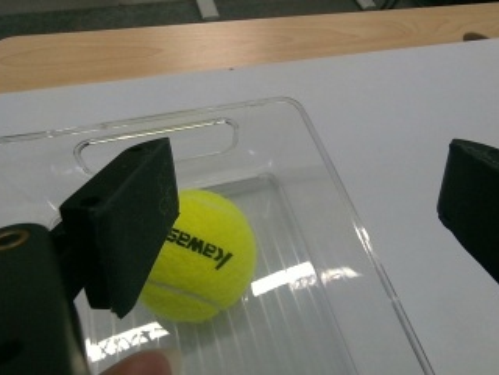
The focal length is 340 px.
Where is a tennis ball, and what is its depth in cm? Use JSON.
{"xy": [200, 275], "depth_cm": 14.7}
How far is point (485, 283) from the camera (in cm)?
23.8
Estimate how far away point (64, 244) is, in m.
0.070
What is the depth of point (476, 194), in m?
0.087
